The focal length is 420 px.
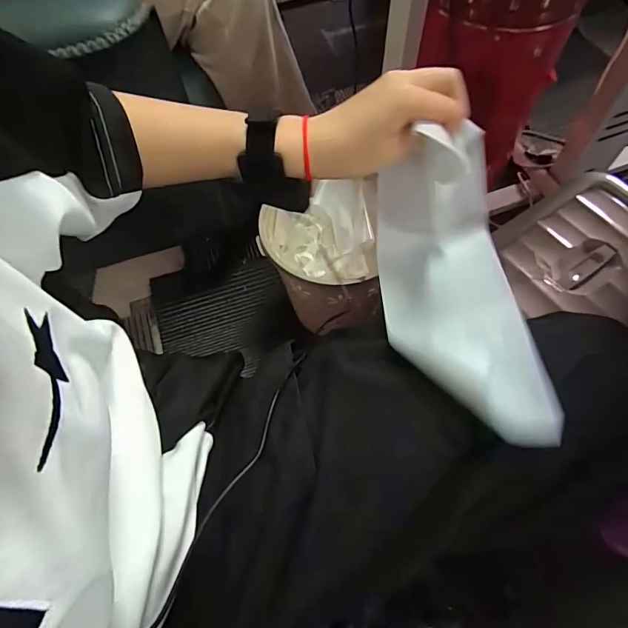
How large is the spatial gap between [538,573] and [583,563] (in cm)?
7.6

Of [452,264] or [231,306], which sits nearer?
[452,264]

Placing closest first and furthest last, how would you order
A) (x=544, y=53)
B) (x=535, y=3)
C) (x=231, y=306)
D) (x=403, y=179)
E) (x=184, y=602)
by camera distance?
(x=184, y=602)
(x=403, y=179)
(x=535, y=3)
(x=544, y=53)
(x=231, y=306)

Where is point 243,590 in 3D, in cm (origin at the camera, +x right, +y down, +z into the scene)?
(-5.4, 21.0, 31.9)

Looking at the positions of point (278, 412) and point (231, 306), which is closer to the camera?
point (278, 412)

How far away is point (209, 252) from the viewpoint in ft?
3.26

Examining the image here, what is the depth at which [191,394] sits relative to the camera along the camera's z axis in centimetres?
34.7

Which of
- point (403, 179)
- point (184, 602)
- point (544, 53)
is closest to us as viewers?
point (184, 602)

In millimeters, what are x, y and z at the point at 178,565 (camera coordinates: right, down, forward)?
(-87, 162, 270)

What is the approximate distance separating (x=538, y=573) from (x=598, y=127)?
2.954 ft

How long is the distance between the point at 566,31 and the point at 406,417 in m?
0.78

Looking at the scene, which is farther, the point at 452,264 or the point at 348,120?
the point at 452,264

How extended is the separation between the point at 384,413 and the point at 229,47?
67.2 cm

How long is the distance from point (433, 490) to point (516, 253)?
0.55 m

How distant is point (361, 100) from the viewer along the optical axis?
312 millimetres

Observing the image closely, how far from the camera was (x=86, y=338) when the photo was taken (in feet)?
0.72

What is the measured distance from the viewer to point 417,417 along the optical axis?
32.4 centimetres

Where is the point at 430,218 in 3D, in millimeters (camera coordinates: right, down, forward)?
(102, -83, 368)

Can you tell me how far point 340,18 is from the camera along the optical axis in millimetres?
1559

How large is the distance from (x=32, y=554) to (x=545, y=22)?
92.9 centimetres

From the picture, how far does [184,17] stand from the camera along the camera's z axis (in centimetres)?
62.5

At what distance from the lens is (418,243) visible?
0.38 meters

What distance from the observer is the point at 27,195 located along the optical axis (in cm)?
18.8
